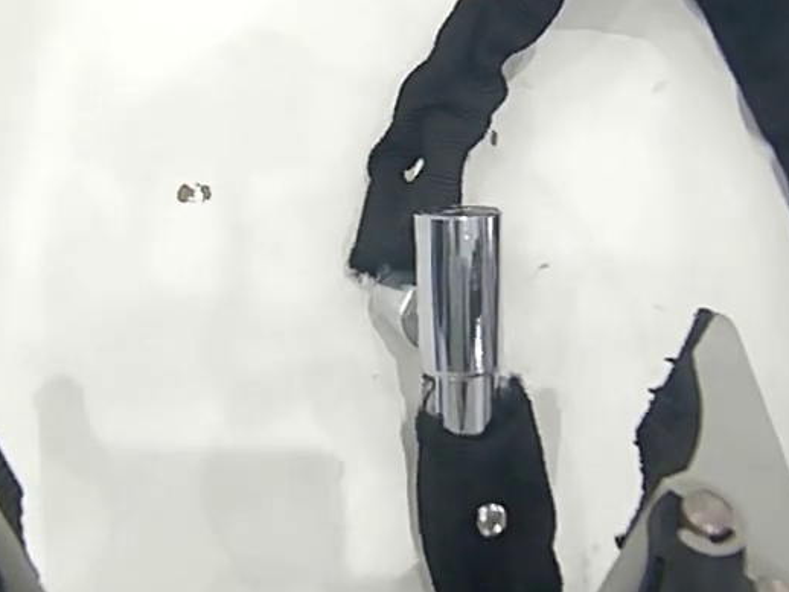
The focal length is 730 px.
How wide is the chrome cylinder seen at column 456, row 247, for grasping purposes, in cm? 1.7 cm
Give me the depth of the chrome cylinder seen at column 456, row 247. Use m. 0.149 m
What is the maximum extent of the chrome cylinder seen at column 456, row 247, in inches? 1.9 in
